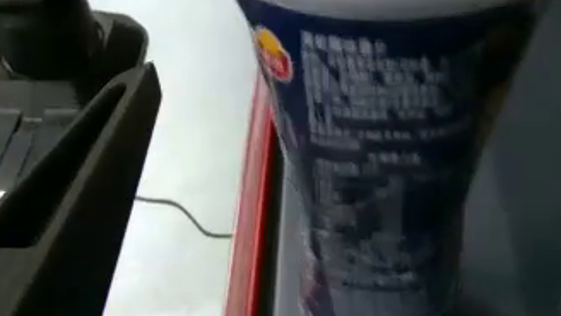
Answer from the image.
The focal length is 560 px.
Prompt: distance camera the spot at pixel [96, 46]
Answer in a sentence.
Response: The distance between the lens and the spot at pixel [96, 46] is 51.2cm.

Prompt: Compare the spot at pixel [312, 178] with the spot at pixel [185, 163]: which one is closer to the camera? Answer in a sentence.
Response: Looking at the spot at pixel [312, 178] and the spot at pixel [185, 163], what sits nearer the lens is the spot at pixel [312, 178].

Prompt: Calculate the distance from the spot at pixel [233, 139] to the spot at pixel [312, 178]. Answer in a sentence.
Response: Measured point to point, the spot at pixel [233, 139] and the spot at pixel [312, 178] are 141.3cm apart.

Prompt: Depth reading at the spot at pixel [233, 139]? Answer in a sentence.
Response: The camera's distance to the spot at pixel [233, 139] comes out to 152.1cm.

